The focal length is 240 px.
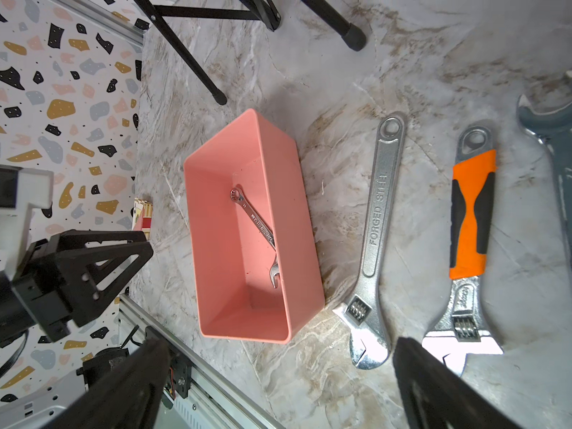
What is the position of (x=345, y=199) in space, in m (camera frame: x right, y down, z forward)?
(0.069, -0.016, 0.284)

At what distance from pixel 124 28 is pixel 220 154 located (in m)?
0.65

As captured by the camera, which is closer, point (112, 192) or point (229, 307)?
point (229, 307)

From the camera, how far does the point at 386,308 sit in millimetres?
253

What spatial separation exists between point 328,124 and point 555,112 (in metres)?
0.19

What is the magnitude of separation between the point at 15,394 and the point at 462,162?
1.03 m

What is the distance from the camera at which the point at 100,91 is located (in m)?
0.67

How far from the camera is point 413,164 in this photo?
240 millimetres

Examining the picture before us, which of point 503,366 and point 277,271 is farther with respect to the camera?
point 277,271

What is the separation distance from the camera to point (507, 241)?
0.20 m

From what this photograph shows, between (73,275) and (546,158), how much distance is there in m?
0.40

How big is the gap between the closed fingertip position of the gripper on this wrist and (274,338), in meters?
0.16

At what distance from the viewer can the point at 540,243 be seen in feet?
0.61

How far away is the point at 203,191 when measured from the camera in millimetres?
355

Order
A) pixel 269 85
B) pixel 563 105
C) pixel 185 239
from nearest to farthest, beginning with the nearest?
pixel 563 105, pixel 269 85, pixel 185 239

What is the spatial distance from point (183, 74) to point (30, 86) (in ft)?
1.28

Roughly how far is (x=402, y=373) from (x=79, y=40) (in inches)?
36.41

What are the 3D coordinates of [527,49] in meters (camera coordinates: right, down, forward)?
(0.190, -0.121, 0.191)

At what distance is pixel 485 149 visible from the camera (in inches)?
7.87

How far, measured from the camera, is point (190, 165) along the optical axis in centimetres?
34.3

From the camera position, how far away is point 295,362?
324mm

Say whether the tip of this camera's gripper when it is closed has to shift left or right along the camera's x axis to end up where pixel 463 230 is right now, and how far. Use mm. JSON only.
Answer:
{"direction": "right", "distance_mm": 149}

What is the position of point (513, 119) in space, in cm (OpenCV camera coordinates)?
(18.3, -7.1, 19.6)

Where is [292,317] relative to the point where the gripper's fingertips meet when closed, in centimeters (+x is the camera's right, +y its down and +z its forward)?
(0.7, 4.0, 13.3)

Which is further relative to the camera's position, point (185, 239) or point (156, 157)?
point (156, 157)

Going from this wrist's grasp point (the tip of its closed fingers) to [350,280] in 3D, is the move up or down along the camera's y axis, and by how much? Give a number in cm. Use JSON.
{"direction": "down", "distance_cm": 2.1}

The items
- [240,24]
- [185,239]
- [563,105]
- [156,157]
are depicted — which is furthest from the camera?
[156,157]
